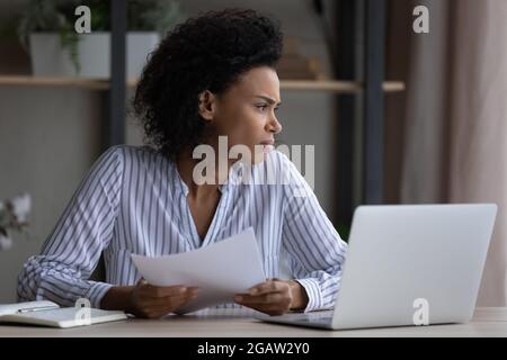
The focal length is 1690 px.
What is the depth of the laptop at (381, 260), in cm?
263.7
